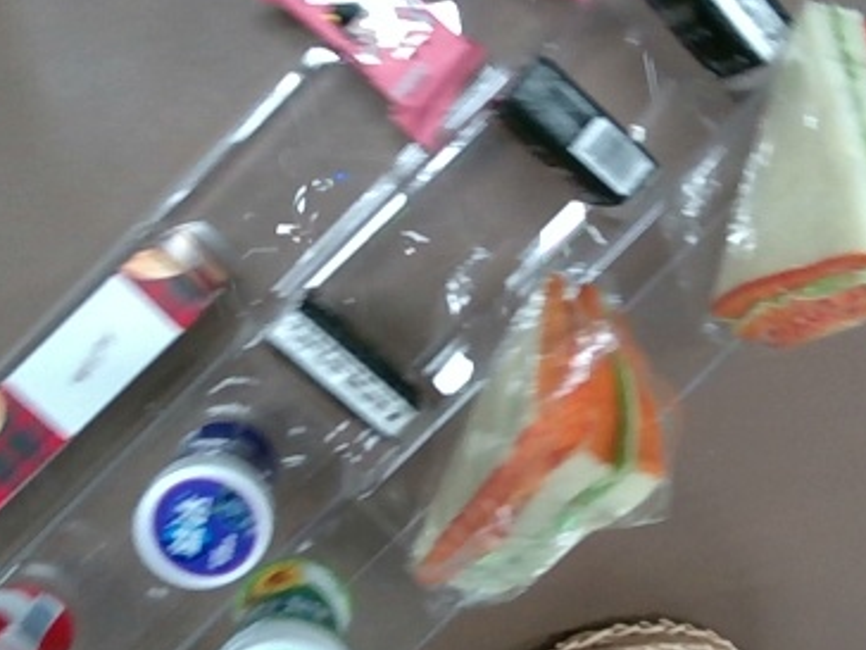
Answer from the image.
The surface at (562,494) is 24.2 cm above the table.
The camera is 54.8 cm above the table.
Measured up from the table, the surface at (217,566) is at 16.9 cm.
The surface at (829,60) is 18.4 cm above the table.
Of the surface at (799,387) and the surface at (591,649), the surface at (591,649) is higher.
